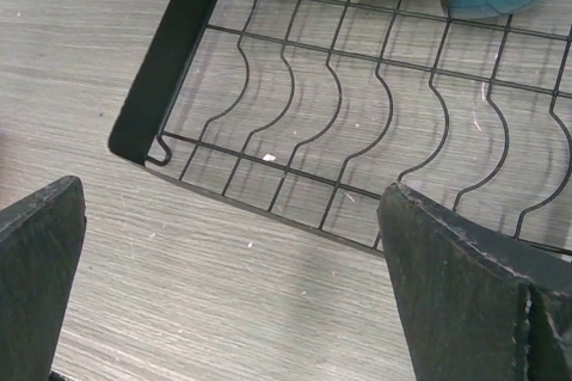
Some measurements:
Query: Sideways move to line up with the dish rack at x=411, y=102, please. [inches]
Result: right: 4.6 inches
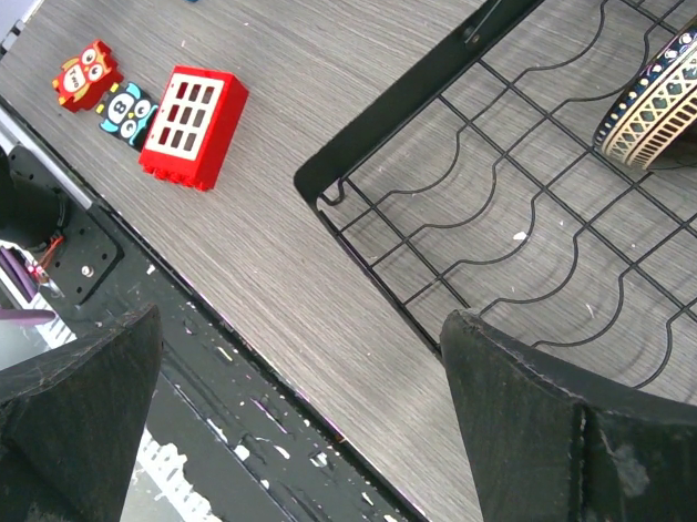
Query: Sideways move to line up with the dark patterned bowl at x=689, y=90, please. [inches]
Result: right: 7.1 inches
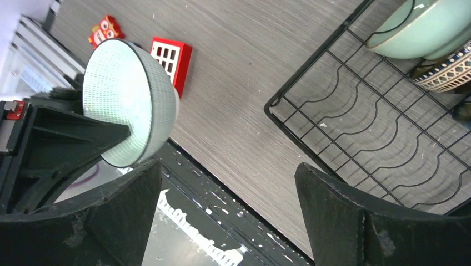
Query: Sideways move to line up with the pale green bowl at x=422, y=27, please. [inches]
Result: right: 7.4 inches
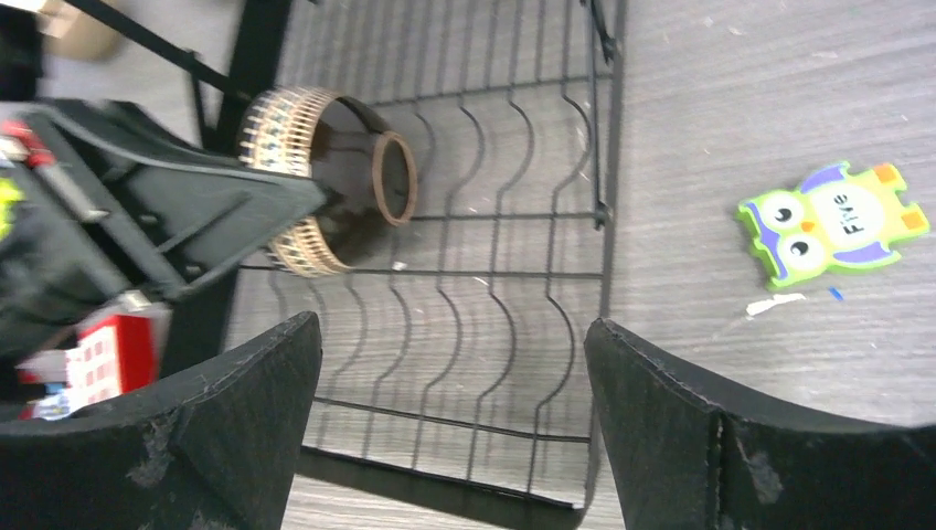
Query: Sideways move to line up with the owl toy at x=833, y=221, please. [inches]
Result: right: 7.4 inches
